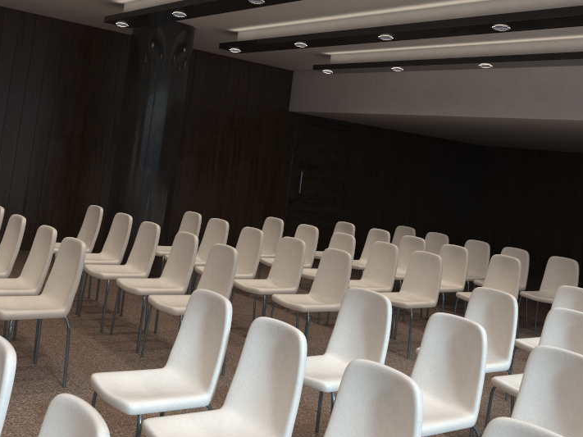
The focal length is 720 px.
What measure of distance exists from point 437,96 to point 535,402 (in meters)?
6.66

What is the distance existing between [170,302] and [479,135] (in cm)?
850

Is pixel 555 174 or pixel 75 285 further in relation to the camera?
pixel 555 174

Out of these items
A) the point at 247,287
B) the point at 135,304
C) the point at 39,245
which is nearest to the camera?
the point at 39,245

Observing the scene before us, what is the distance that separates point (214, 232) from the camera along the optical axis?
7881 millimetres

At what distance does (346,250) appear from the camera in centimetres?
806

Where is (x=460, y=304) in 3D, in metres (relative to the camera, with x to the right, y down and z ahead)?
(2.24, 1.11, 10.10)

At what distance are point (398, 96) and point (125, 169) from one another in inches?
160

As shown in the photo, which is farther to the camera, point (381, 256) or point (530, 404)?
point (381, 256)

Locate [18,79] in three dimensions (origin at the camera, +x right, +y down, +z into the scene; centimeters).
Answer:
(-362, -182, 917)

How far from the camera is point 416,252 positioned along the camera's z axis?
23.9 ft

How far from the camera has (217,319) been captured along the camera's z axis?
3.65 m

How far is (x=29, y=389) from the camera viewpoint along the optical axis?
15.1ft

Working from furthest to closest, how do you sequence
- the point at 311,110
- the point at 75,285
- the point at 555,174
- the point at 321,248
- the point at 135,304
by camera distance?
the point at 555,174, the point at 321,248, the point at 311,110, the point at 135,304, the point at 75,285

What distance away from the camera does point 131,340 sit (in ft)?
19.8

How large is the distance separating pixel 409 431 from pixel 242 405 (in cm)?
93

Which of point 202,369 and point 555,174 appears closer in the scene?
point 202,369

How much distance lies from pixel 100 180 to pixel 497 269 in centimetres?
544

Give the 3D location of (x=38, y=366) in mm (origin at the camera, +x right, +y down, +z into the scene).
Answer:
(-1733, 999, 5073)

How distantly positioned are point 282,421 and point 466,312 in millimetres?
2568

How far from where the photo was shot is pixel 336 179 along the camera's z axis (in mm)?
13065

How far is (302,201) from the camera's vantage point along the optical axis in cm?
1266

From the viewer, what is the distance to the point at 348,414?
9.38 ft
